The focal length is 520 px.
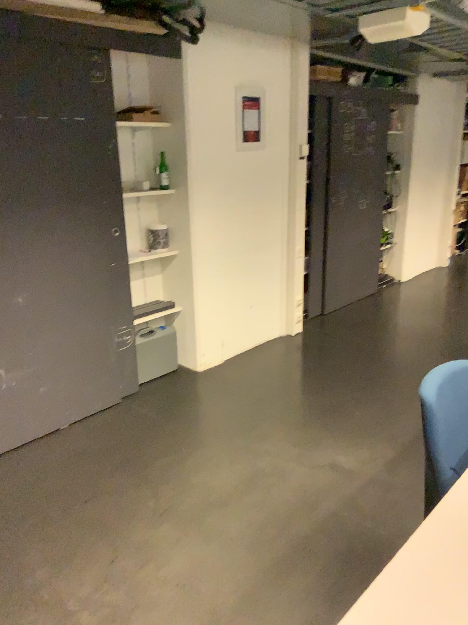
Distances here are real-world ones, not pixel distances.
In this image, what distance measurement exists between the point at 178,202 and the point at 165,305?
27.8 inches

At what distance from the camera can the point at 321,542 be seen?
206 centimetres

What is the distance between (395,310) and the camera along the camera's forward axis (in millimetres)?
4910

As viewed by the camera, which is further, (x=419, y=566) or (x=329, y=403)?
(x=329, y=403)

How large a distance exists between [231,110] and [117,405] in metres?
2.08

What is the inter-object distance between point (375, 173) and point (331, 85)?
3.43 ft

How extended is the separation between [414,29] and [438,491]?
2.24 m

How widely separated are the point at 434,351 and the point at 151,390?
82.4 inches

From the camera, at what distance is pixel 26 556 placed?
2.00 m

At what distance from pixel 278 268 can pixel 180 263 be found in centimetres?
94

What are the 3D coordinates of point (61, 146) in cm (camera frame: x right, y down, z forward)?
(-88, -81, 264)

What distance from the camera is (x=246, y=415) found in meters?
3.06

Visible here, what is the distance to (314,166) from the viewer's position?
4406 millimetres

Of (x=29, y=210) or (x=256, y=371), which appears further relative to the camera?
(x=256, y=371)

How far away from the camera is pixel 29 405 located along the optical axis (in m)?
2.77

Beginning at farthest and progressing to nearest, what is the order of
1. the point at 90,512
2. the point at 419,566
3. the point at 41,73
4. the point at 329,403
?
the point at 329,403
the point at 41,73
the point at 90,512
the point at 419,566

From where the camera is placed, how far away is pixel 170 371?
368cm

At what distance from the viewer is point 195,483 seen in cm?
244

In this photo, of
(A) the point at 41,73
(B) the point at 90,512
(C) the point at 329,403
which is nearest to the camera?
(B) the point at 90,512

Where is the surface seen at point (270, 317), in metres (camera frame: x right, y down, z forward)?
(0.31, 0.10, 4.22)

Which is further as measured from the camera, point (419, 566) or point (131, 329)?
point (131, 329)

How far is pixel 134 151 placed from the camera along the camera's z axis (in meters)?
3.31

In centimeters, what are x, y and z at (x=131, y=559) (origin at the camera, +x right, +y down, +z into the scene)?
(-39, 97, 198)
